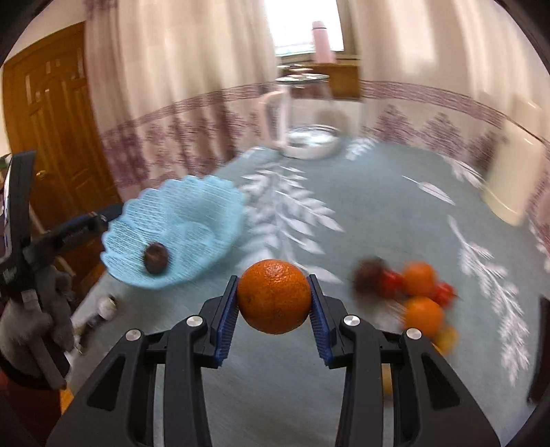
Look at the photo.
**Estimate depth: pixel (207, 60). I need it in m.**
Approx. 0.570 meters

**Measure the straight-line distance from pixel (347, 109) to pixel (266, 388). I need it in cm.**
Approx. 69.5 centimeters

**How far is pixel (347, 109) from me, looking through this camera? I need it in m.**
Approx. 0.558 meters

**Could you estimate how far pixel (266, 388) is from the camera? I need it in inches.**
Approx. 5.7 inches

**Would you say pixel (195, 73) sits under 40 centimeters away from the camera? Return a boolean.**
False

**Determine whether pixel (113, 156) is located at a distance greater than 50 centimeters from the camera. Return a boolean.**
True

